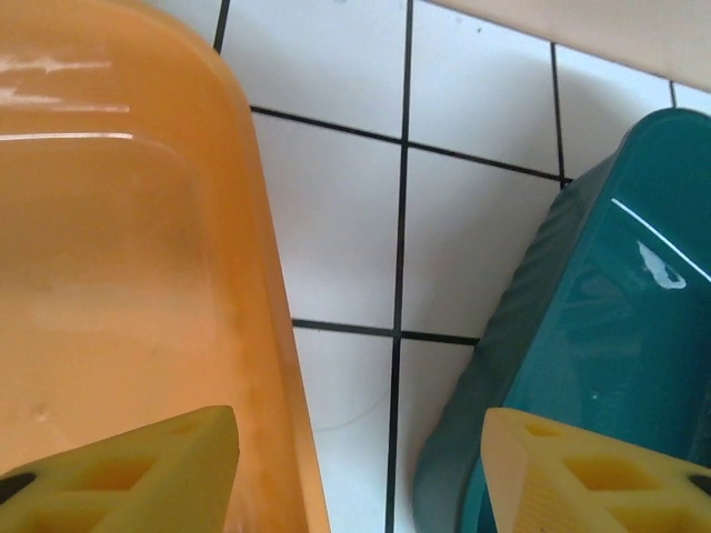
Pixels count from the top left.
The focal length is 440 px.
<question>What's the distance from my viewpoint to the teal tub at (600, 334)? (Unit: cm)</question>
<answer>I'd estimate 23.4 centimetres.</answer>
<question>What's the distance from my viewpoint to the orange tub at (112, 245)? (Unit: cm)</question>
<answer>I'd estimate 17.5 centimetres.</answer>
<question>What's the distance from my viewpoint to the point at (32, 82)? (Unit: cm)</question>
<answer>I'd estimate 15.6 centimetres.</answer>
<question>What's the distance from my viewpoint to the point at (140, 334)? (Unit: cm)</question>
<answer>I'd estimate 17.1 centimetres.</answer>
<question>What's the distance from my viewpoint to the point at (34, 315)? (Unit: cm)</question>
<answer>I'd estimate 15.9 centimetres.</answer>
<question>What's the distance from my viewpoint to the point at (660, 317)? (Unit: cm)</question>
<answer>I'd estimate 24.6 centimetres.</answer>
